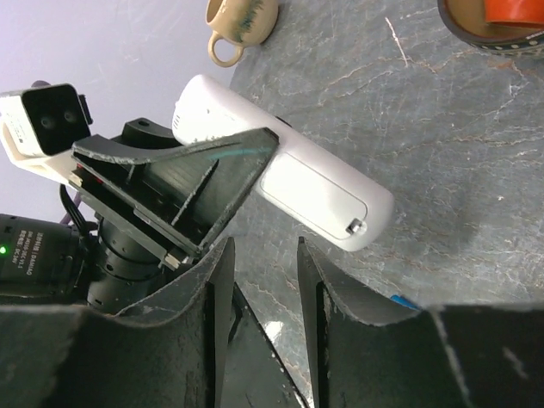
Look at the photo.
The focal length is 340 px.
distance from camera to the spot at (542, 253)? Answer in cm. Number only.
17.4

distance from camera to the spot at (368, 140)? Answer in cm. Number only.
29.5

distance from camera to the spot at (93, 236)? Answer in cm. Number only.
25.5

distance from camera to the spot at (497, 95)? Answer in cm. Number only.
21.1

distance from camera to the spot at (342, 231)? Answer in cm. Number only.
19.0

distance from camera to the spot at (320, 54)? Answer in cm. Number only.
38.8

how far apart the spot at (497, 95) and the spot at (542, 253)
Answer in cm. Number only.
10.1

How far back from the lens is the spot at (72, 285)? Answer in cm. Number only.
25.1

